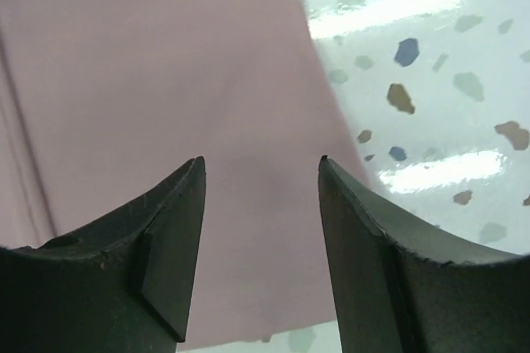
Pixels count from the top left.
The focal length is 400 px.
Q1. Please say distance from gripper finger tip until the pink cloth at [159, 47]. In mm, please.
A1. 130 mm

